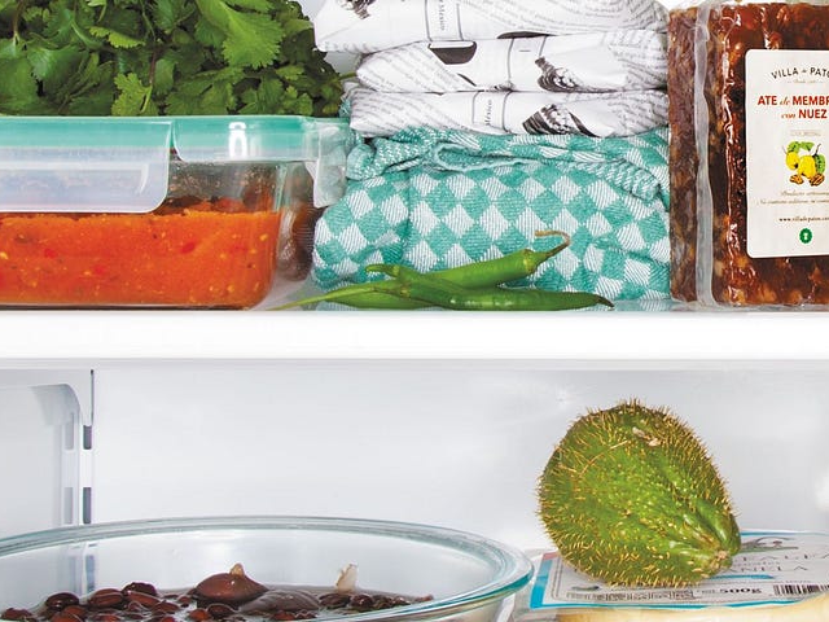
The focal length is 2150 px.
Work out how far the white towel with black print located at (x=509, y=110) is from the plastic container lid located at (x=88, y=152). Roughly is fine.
The distance is about 170 millimetres.

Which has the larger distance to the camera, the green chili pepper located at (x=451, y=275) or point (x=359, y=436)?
The more distant is point (x=359, y=436).

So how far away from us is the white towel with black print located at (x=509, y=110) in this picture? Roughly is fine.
It's roughly 867 millimetres from the lens.

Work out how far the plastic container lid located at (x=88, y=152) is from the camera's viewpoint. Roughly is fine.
The camera is 786 millimetres from the plastic container lid located at (x=88, y=152).

